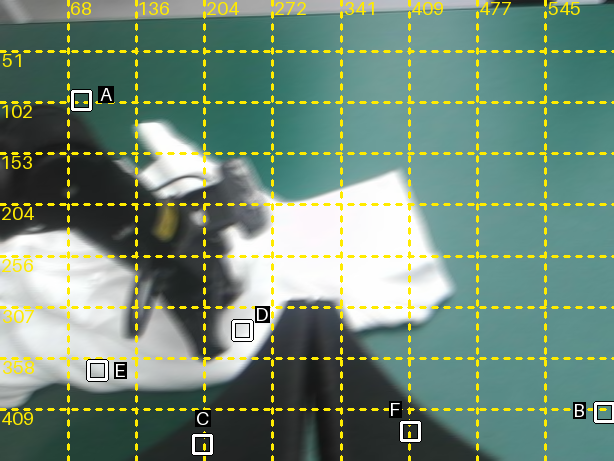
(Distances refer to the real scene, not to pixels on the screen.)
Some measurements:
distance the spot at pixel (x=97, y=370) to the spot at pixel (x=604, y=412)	0.447m
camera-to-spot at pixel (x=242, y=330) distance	0.452m
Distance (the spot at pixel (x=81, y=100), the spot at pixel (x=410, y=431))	0.736m
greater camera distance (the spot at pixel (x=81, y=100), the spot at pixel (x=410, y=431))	the spot at pixel (x=81, y=100)
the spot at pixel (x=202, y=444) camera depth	0.062m
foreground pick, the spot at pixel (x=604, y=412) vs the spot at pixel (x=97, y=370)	the spot at pixel (x=604, y=412)
